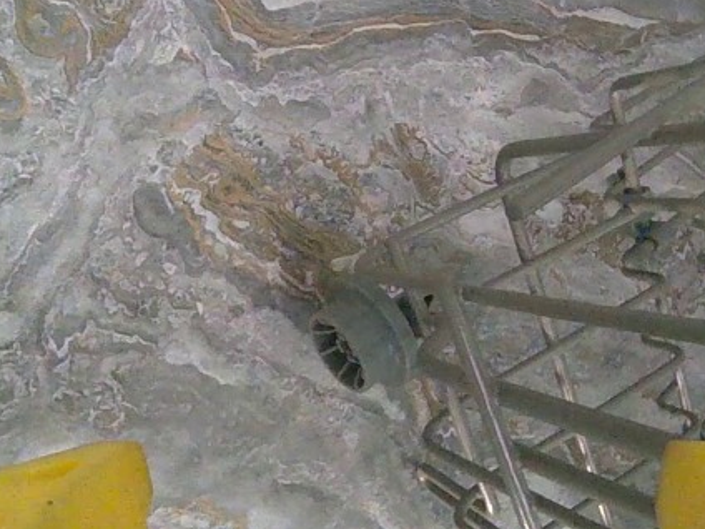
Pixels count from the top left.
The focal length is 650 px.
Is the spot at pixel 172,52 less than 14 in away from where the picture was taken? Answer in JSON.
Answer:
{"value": true}
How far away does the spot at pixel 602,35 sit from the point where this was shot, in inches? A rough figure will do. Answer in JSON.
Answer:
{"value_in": 11}
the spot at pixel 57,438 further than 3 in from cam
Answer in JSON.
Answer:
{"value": true}
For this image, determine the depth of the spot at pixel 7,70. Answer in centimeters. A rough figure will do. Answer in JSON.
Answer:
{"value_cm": 16}
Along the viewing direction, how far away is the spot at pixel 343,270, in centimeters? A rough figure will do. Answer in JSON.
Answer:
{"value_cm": 21}
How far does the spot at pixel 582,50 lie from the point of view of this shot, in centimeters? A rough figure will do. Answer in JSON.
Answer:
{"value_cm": 27}
